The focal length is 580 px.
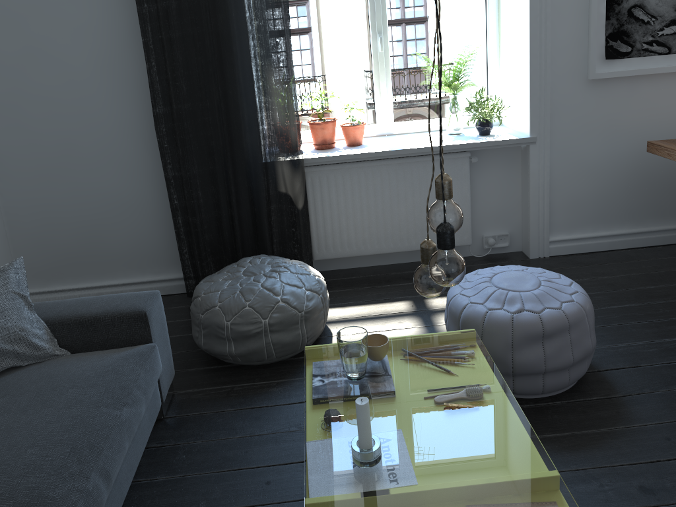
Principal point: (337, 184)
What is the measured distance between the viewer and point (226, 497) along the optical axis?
1914mm

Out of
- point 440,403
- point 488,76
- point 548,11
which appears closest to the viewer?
point 548,11

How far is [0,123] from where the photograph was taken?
3.27m

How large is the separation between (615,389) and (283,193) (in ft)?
6.24

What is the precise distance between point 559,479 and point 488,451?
1.15 meters

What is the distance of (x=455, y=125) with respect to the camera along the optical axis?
12.0 ft

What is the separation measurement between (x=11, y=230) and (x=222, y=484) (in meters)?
2.23

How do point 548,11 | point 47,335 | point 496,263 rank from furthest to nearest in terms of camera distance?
point 496,263 → point 548,11 → point 47,335

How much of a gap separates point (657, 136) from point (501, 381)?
698cm

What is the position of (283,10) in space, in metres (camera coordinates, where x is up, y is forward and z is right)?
(0.91, 3.05, -0.29)

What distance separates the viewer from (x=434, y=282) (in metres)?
1.25

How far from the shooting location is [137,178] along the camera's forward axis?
11.1ft

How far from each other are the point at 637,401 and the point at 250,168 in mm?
2137

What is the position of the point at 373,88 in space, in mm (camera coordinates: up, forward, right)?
(631, 3816, 232)

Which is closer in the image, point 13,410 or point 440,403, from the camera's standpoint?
point 13,410

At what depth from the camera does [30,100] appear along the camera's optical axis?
324cm

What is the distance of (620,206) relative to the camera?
359cm

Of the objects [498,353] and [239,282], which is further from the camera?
[239,282]

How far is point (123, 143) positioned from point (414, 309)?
188 centimetres

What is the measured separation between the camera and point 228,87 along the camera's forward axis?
316cm

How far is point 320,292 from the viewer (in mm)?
2775

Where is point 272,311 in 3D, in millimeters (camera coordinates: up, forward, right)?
(-566, 2589, -290)

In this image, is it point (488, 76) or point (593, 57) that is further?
point (488, 76)
